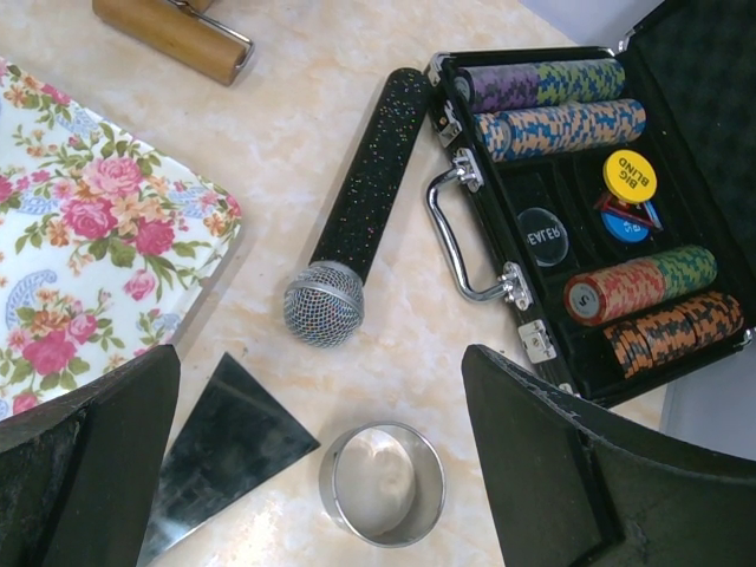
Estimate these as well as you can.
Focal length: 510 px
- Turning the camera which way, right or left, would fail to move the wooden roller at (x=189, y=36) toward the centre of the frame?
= right
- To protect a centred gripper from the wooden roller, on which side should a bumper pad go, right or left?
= left
